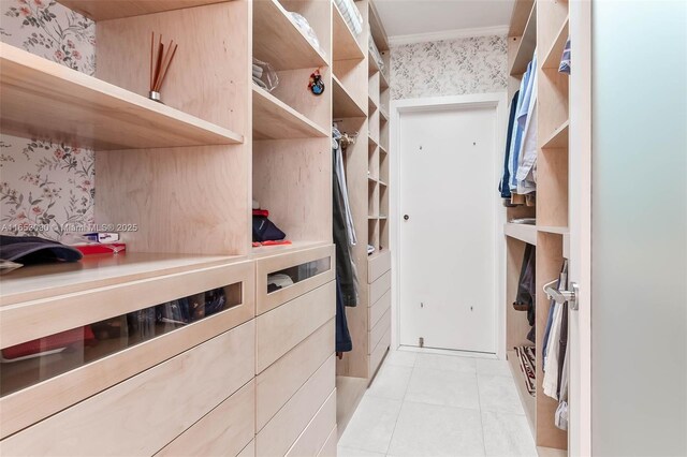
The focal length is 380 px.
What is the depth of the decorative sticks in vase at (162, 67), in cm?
99.5
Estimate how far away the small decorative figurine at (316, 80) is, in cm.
149.1
